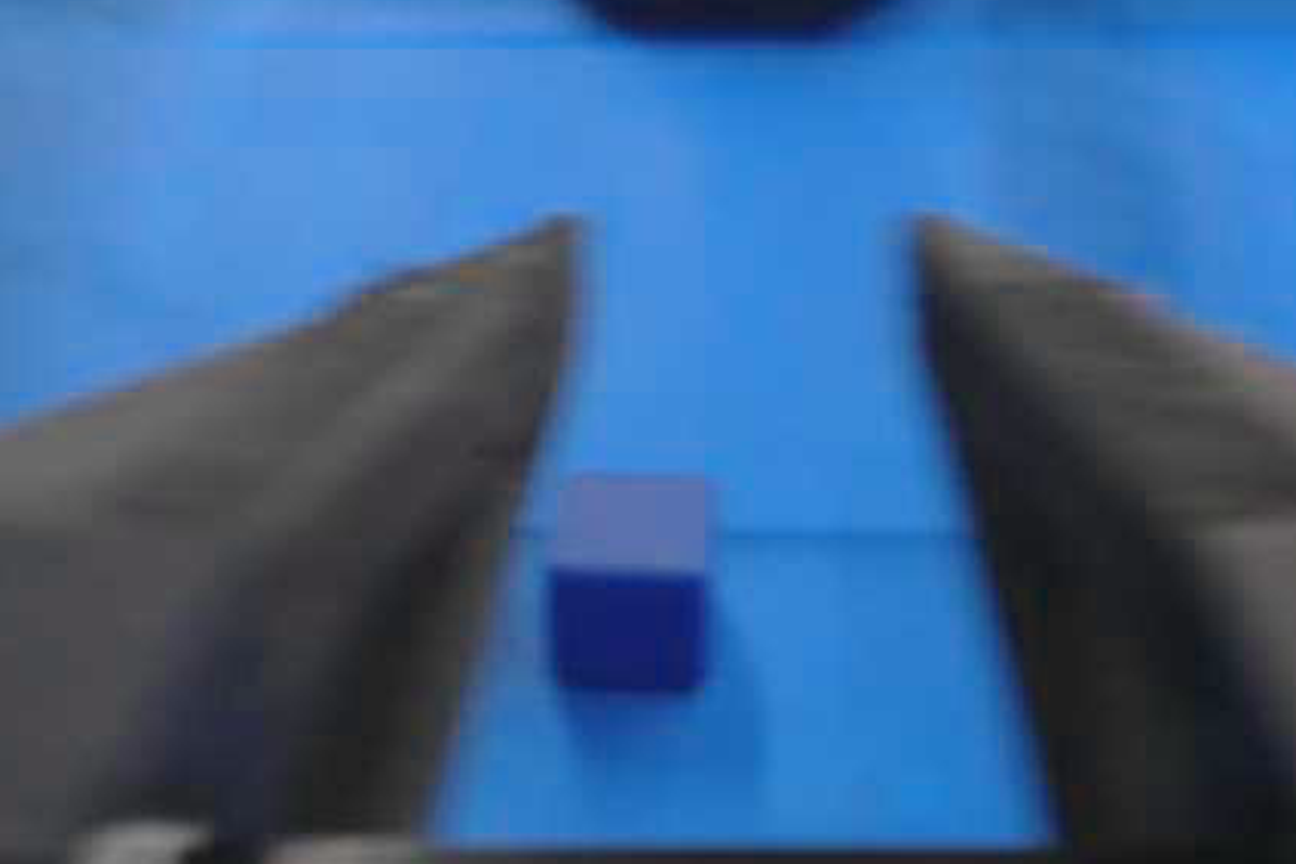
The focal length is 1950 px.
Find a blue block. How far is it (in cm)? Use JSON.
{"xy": [635, 534], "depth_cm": 48.9}
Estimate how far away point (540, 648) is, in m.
0.511
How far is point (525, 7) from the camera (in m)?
0.778
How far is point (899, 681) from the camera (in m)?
0.506
